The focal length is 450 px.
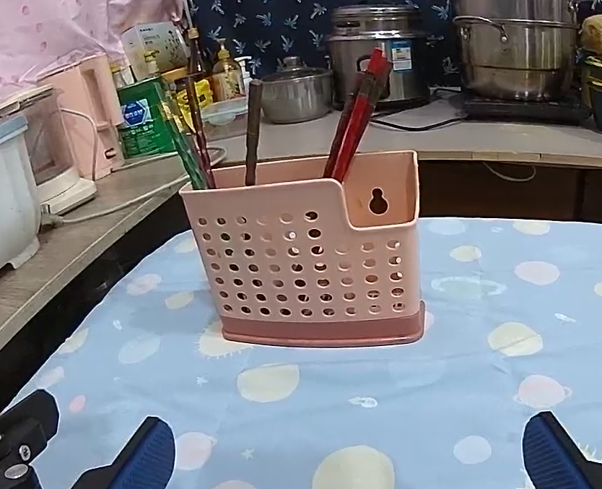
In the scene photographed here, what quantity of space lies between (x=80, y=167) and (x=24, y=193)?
285 millimetres

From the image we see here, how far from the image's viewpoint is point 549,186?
758mm

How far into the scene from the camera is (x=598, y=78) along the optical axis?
687 mm

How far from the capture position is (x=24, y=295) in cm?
44.3

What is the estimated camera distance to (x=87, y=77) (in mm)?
755

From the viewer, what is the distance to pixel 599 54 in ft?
2.61

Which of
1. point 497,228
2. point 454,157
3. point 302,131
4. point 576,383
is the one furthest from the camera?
point 302,131

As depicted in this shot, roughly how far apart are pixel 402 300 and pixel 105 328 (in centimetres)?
32.7

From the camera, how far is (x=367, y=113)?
1.074ft

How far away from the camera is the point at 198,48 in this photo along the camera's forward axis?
1.31 m

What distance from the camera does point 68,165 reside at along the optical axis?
73.1cm

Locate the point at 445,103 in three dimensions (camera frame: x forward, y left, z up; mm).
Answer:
(1045, -350, 361)

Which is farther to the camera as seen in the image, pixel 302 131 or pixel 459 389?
pixel 302 131

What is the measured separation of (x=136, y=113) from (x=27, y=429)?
2.848 ft

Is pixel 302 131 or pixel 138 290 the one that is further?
pixel 302 131

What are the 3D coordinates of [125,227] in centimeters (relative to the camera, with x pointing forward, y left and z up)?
(58.5, 24.2, 2.7)

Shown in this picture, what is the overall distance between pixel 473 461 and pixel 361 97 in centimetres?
26.6

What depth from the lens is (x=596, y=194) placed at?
0.75 m

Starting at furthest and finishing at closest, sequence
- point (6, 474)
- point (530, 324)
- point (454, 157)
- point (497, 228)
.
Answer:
point (454, 157) > point (497, 228) > point (530, 324) > point (6, 474)

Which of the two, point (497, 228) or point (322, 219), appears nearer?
point (322, 219)

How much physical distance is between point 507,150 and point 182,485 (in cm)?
67.2

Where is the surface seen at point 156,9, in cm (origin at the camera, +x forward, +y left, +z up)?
(120.2, 45.7, 73.4)

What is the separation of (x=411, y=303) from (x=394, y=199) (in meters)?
0.09
